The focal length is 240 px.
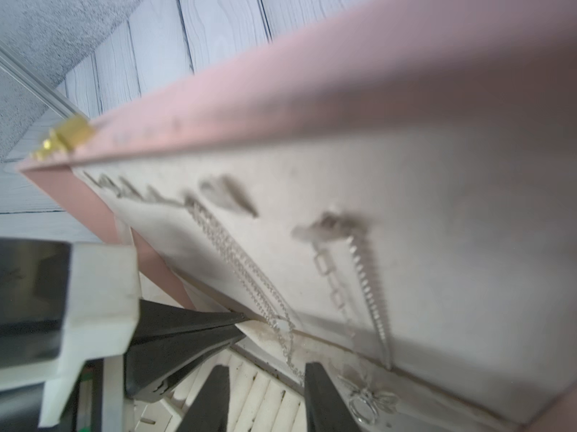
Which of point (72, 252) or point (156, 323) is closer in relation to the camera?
point (72, 252)

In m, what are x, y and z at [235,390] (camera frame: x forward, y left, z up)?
(0.232, 0.054, -0.165)

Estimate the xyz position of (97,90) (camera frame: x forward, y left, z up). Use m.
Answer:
(0.516, 0.428, 0.261)

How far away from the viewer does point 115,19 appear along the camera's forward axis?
16.33 inches

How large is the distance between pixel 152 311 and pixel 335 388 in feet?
0.348

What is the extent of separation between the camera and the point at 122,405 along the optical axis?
10.1 centimetres

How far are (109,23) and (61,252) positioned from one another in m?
0.547

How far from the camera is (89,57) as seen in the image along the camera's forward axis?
0.467 meters

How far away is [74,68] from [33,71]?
103 millimetres

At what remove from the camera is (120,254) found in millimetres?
72

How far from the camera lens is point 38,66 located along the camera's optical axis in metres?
0.493

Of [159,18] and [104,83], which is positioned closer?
[159,18]

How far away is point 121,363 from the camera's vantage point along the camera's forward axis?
0.109 metres

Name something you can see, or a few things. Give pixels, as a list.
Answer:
- jewelry chain (241, 269)

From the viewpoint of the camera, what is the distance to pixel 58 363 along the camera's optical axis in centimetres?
6.5

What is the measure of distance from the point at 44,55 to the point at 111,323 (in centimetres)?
70.5

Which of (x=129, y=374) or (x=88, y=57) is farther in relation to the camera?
(x=88, y=57)

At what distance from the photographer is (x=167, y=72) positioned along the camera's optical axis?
0.454 meters
